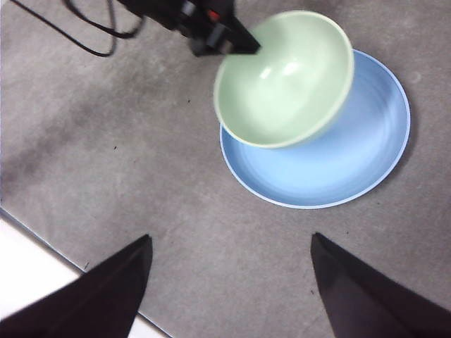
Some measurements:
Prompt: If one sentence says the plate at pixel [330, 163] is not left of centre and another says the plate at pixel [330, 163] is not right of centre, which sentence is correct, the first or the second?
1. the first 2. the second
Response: 1

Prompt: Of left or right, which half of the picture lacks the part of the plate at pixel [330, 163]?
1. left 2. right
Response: 1

